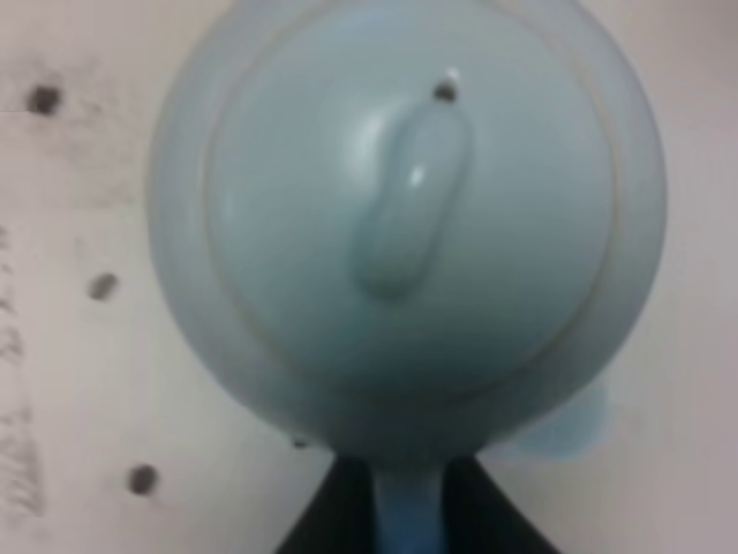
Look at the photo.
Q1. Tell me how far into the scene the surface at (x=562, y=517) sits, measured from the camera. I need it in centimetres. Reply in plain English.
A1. The surface at (x=562, y=517) sits about 28.8 centimetres away.

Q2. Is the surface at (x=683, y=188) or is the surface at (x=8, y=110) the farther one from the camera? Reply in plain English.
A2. The surface at (x=683, y=188) is further away.

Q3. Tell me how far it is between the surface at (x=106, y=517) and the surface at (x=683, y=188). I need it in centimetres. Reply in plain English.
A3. Best guess: 26.4 centimetres.

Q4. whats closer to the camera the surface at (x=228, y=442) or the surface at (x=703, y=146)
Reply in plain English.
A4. Looks like the surface at (x=228, y=442).

